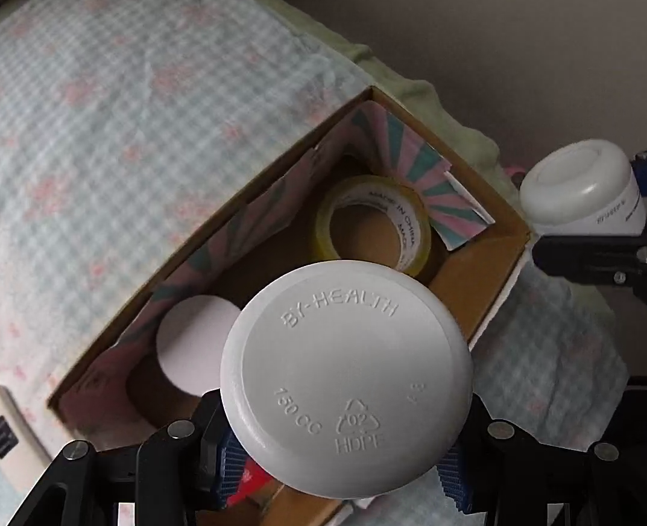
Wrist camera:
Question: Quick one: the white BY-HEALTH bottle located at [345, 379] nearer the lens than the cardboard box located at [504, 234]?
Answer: Yes

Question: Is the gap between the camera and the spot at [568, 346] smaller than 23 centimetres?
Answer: No

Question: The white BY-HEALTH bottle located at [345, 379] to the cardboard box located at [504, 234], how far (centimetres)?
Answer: Approx. 24.5 centimetres

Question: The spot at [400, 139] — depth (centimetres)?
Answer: Approx. 27.4 centimetres

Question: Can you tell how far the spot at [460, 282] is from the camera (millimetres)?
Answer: Approx. 278 millimetres

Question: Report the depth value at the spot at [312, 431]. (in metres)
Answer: Approx. 0.067 metres

